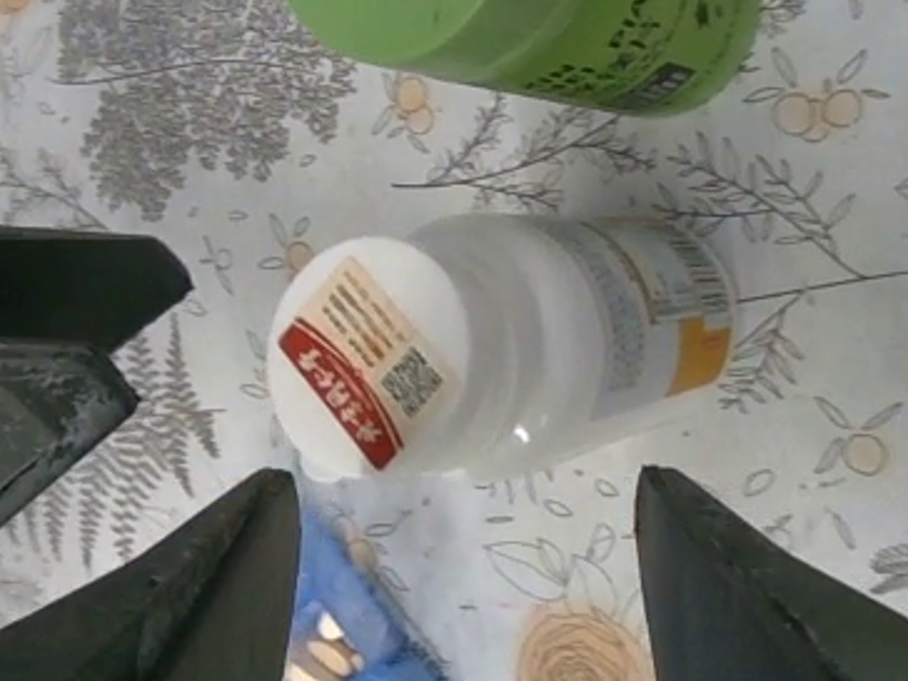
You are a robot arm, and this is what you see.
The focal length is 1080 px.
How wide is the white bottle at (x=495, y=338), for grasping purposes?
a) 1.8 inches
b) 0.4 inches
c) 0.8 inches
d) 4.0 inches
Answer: a)
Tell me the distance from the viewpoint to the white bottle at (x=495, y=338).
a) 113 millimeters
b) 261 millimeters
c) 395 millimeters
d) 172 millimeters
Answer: d)
